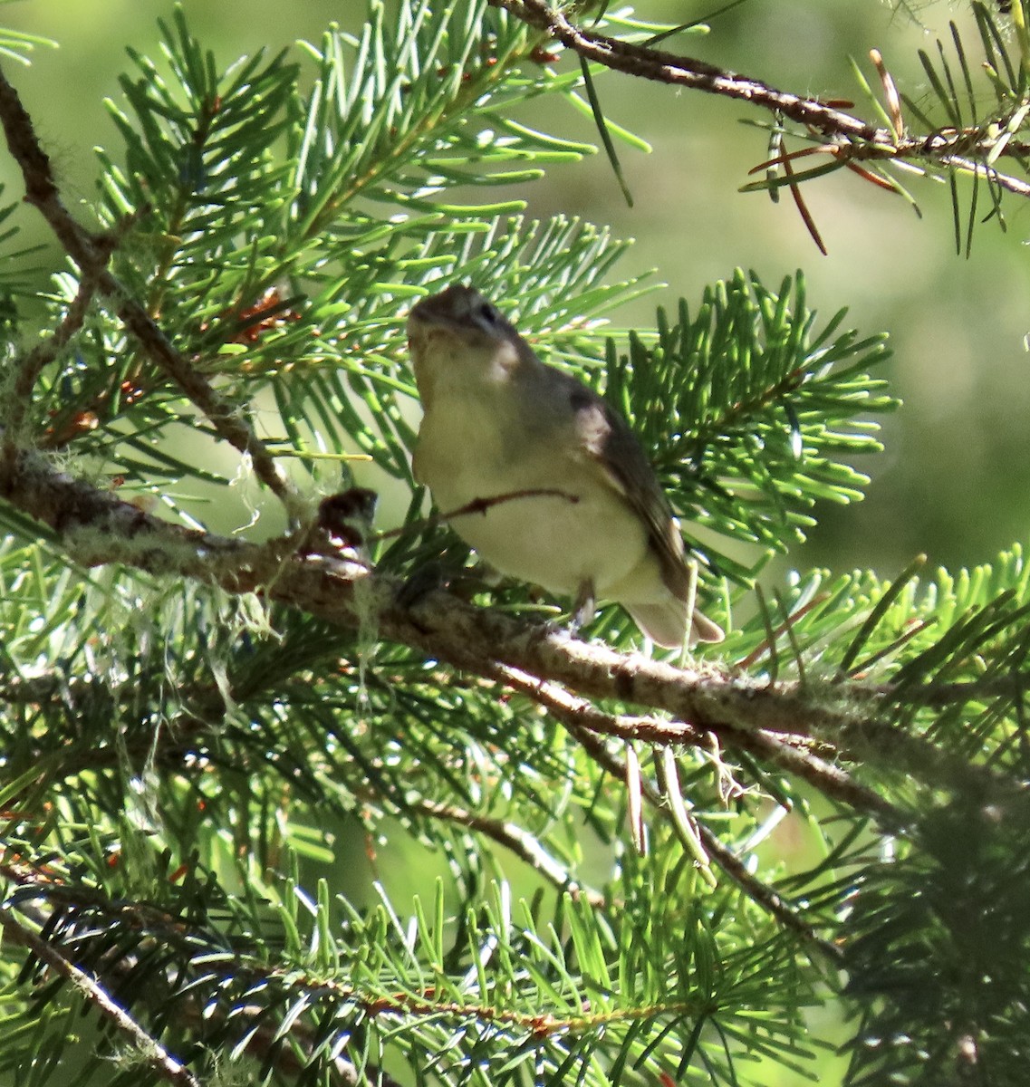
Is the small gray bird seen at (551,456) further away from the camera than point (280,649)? Yes
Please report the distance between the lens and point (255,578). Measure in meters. 0.354 m
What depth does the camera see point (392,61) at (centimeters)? 40.4 cm
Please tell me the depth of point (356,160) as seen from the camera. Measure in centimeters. 39.2 cm
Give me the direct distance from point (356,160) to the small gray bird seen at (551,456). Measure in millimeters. 141 mm
